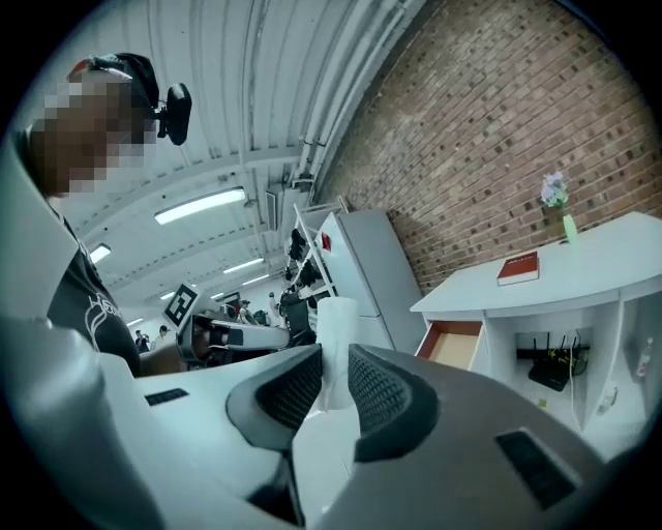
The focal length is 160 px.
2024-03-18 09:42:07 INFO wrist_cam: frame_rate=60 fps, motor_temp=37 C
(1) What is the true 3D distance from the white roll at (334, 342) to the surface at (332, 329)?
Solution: 0.01 m
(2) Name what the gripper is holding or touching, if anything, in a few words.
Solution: A white cylindrical roll
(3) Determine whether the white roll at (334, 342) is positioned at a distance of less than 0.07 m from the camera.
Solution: no
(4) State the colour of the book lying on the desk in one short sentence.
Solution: The book is red.
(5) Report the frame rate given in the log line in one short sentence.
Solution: The frame rate is 60 fps.
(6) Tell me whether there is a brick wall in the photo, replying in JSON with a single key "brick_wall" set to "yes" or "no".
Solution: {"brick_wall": "yes"}
